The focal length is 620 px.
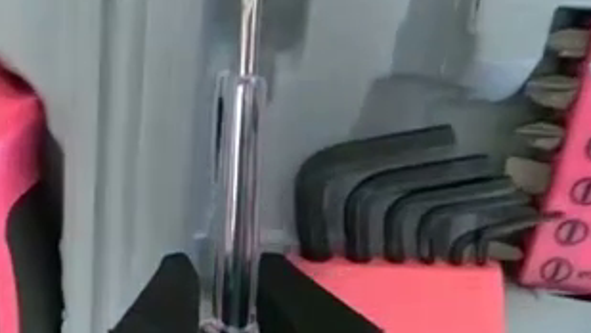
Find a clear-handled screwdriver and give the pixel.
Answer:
(247,58)

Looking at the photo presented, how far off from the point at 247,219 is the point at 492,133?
46 millimetres

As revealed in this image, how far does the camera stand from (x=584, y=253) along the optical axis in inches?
4.56

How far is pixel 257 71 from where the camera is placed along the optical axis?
0.110 meters

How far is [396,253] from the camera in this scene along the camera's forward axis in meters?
0.119

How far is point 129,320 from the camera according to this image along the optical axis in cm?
7.7

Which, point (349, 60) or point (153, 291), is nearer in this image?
point (153, 291)

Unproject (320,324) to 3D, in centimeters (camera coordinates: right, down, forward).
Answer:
(0.3, 2.0, 8.2)

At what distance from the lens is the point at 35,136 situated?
103 millimetres

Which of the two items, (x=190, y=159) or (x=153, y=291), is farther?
(x=190, y=159)

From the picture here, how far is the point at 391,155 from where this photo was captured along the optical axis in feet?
0.384

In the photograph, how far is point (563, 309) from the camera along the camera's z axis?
0.118 meters

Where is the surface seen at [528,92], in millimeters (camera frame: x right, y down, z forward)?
(38, -12, 112)

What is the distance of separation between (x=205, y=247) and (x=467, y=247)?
0.048m

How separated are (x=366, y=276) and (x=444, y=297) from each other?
1.4 centimetres

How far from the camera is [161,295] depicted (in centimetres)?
8.5

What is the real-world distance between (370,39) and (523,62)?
0.079 feet
